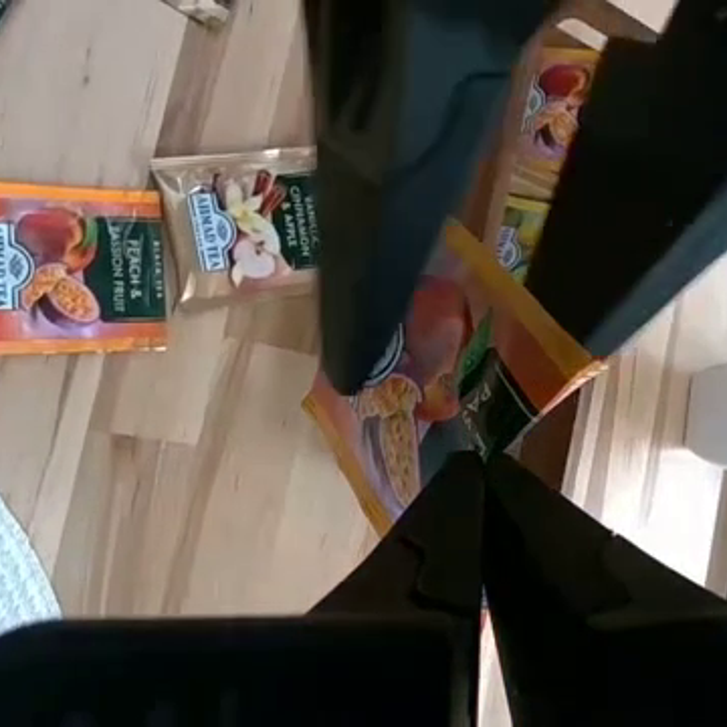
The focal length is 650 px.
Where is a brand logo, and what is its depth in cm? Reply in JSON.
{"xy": [215, 225], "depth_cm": 27.9}
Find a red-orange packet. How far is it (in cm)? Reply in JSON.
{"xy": [57, 283], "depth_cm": 25.1}
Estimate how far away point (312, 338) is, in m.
0.305
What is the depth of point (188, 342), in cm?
27.9
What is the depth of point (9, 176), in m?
0.246
